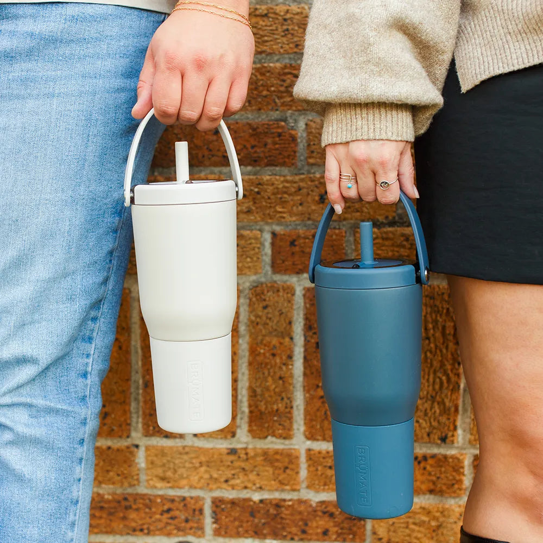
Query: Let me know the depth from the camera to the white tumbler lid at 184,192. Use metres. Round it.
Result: ~0.87m
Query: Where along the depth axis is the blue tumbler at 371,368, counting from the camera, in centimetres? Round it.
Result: ~92cm
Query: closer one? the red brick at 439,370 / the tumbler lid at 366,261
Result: the tumbler lid
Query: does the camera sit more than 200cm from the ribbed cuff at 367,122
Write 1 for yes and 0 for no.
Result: 0
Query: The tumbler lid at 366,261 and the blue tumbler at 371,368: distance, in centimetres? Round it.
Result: ~11cm
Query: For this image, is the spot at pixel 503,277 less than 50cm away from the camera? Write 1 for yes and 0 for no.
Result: 0
